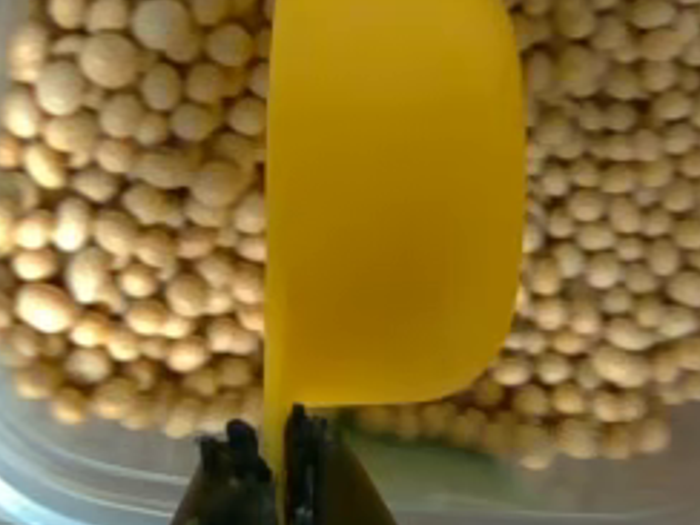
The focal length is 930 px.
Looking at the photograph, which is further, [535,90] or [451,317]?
[535,90]

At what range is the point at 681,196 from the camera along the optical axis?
6.93 inches

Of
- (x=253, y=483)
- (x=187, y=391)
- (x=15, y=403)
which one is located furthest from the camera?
(x=187, y=391)

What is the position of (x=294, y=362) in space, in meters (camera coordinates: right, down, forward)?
(-0.006, 0.011, 0.105)

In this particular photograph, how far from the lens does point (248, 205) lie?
5.73 inches

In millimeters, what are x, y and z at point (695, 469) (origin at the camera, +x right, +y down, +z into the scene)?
(61, 36, 176)

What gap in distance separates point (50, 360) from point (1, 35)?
0.159 ft

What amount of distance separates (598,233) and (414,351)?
78 mm

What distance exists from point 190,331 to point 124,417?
1.7 centimetres

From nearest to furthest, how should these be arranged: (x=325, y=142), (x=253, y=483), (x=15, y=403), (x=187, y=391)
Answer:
(x=253, y=483) < (x=325, y=142) < (x=15, y=403) < (x=187, y=391)

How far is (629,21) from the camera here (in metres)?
0.166

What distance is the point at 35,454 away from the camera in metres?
0.129

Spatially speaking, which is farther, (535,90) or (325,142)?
(535,90)

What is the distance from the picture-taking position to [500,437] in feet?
0.584

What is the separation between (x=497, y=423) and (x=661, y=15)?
0.257ft

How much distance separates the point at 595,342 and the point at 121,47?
0.103 metres

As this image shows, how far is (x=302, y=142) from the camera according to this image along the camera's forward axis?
103mm

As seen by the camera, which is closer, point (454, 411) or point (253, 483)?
point (253, 483)

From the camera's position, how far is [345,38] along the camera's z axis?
10.7 cm

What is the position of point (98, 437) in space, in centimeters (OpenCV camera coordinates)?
(-3.8, 2.6, 13.9)

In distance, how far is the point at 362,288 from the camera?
0.106 metres

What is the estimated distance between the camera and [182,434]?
0.486ft
